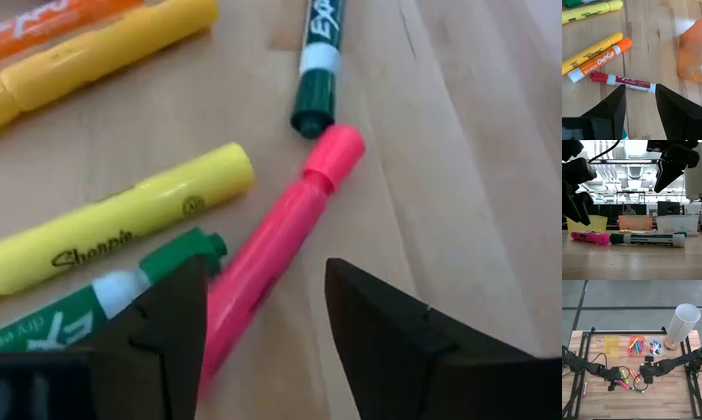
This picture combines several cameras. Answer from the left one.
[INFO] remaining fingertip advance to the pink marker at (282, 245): 2.9 cm
